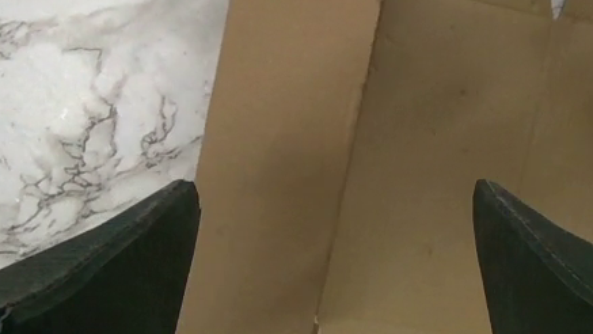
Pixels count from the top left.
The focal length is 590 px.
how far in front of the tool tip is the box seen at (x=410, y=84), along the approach 120 mm
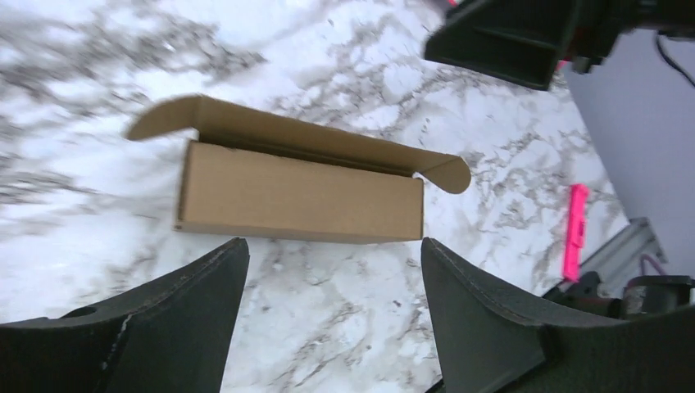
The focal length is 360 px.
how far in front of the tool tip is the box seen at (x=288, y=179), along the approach 82 mm
